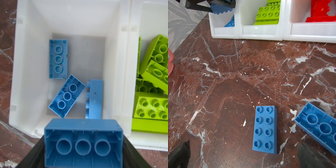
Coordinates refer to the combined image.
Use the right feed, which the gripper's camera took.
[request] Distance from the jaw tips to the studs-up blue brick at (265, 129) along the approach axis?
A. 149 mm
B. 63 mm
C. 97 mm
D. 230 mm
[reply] B
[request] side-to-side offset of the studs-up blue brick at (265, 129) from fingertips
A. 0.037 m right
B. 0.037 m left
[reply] A
